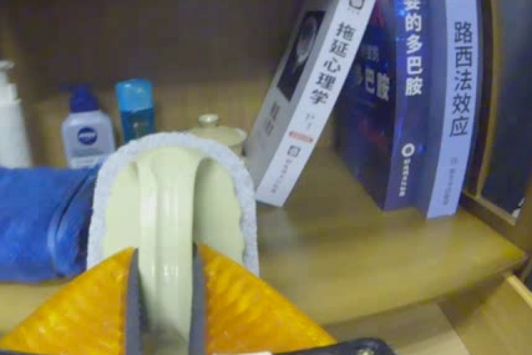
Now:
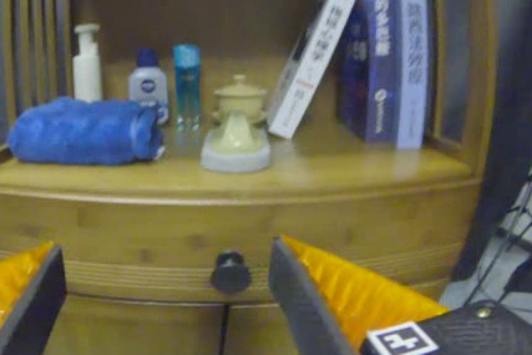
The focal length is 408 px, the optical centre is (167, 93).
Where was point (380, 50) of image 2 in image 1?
[410, 88]
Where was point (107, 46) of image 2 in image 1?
[34, 83]
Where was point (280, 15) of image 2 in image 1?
[258, 26]
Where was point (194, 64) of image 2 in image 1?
[147, 106]
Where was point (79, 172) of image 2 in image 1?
out of view
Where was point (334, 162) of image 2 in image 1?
[344, 252]
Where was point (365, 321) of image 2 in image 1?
on the gripper
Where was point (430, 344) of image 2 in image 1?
on the gripper
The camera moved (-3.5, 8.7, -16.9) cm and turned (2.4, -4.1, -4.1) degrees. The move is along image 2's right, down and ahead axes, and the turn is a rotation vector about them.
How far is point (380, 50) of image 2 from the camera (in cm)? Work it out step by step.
Match in image 1: (410, 88)
Lens distortion: too large to triangulate
Depth by eye ≈ 46.5 cm
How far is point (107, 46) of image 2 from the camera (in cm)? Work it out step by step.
Match in image 1: (34, 83)
Lens distortion: too large to triangulate
Depth by eye ≈ 72.9 cm
